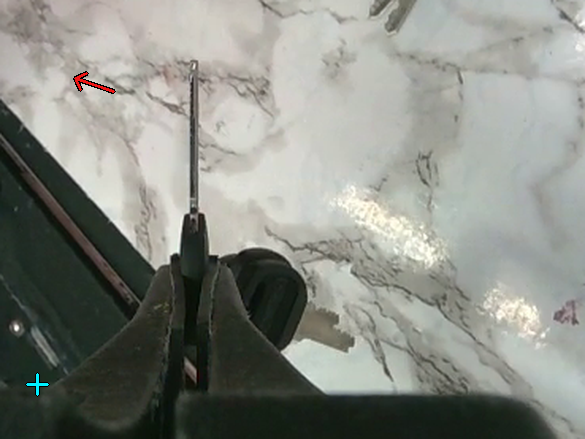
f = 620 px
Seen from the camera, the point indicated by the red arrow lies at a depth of 375mm.
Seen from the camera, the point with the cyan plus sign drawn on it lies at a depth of 391mm.
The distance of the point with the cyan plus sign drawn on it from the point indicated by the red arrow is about 198mm.
